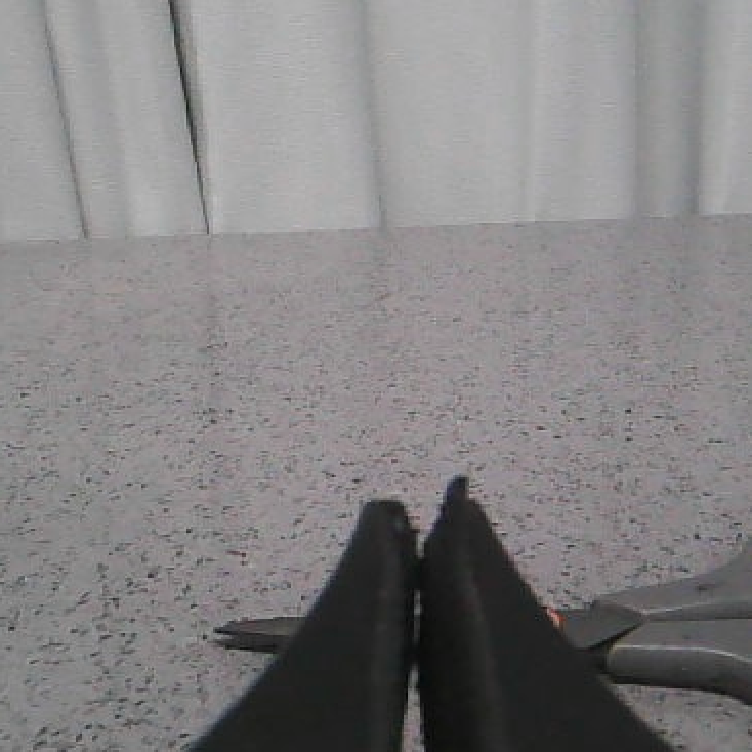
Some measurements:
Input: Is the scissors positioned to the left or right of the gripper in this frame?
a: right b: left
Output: a
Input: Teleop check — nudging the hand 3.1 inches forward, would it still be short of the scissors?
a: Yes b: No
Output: a
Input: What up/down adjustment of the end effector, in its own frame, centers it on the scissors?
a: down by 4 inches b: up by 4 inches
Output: a
